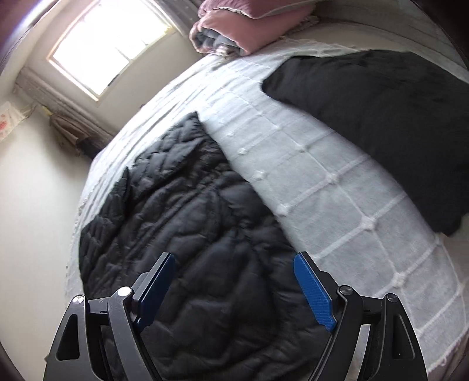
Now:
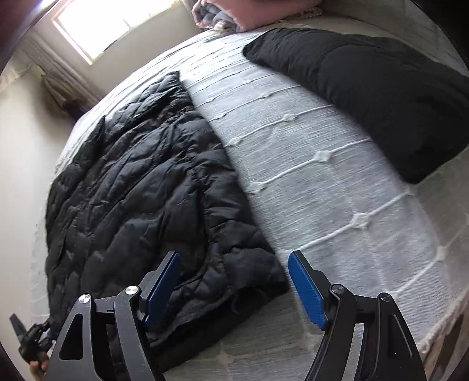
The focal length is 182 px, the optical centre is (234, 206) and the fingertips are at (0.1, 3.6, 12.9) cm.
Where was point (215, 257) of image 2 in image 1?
[289, 333]
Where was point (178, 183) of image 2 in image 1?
[243, 268]
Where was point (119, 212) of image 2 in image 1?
[180, 291]
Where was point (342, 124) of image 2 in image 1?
[381, 181]
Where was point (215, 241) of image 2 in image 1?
[288, 320]
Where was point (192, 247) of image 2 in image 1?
[267, 326]
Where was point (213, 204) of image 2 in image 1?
[281, 289]
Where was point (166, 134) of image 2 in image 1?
[212, 206]
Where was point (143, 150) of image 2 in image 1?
[191, 225]
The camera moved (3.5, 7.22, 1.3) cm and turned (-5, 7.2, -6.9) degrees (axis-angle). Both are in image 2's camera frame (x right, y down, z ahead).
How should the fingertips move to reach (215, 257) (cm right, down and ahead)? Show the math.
In image 1: (289, 333)
Lens distortion: too large to triangulate
Depth by eye ≈ 13.7 cm
Right of the camera ≈ -1.5 cm
Down from the camera ≈ 4.0 cm
Offset = (right, down, depth) - fingertips = (-1.5, 4.0, 13.7) - (0.1, 3.6, 12.9) = (-1.6, 0.4, 0.8) cm
Between the fingers? maybe
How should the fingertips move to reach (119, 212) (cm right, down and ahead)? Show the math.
In image 1: (180, 291)
Lens distortion: too large to triangulate
Depth by eye ≈ 18.7 cm
Right of the camera ≈ -13.9 cm
Down from the camera ≈ 0.7 cm
Offset = (right, down, depth) - fingertips = (-13.9, 0.7, 18.7) - (0.1, 3.6, 12.9) = (-14.0, -2.9, 5.8) cm
Between the fingers? no
